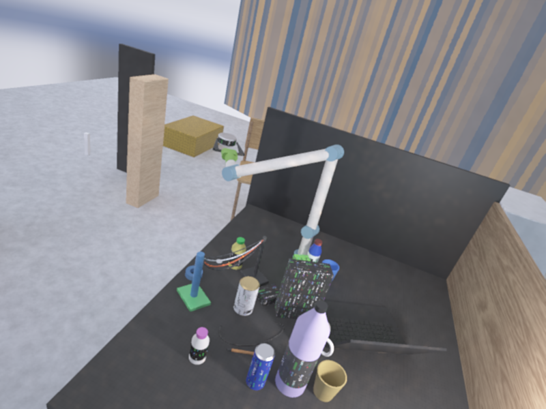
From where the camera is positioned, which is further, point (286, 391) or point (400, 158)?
point (400, 158)

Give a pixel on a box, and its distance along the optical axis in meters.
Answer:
(302, 288), 1.143 meters

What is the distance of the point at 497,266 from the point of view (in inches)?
47.86

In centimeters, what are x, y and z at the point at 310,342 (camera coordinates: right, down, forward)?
(9.1, 34.0, 85.7)

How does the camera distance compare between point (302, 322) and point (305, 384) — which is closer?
point (302, 322)

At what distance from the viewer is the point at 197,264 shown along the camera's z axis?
3.627ft

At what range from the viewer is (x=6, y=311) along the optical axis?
5.937 ft

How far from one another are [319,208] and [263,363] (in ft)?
2.143

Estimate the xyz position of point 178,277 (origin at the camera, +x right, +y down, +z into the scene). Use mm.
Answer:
(-342, 263, 1261)

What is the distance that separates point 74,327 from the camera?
71.58 inches

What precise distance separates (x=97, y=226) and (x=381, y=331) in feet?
7.080

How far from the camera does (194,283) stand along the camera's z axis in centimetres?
114.3

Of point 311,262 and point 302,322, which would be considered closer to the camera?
point 302,322

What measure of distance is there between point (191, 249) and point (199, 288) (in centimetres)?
141.1

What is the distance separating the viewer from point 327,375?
1009mm

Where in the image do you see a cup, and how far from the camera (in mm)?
(331,378), 1007 mm

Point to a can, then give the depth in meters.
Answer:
[246, 296], 1.127 meters

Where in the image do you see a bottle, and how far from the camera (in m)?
(235,247), 1.330 m

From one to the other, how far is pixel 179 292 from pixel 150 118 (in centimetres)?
181.3

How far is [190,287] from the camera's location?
1210mm

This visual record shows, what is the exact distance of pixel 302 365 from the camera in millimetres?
898
